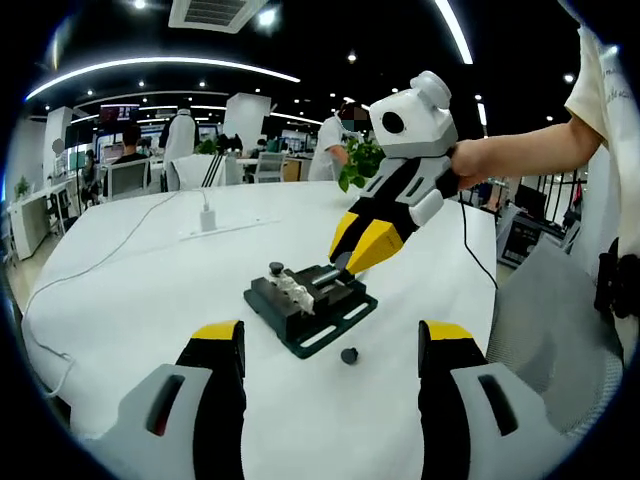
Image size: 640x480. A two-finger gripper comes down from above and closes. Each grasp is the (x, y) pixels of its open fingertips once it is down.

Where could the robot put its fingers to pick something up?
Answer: [[331, 352], [365, 362]]

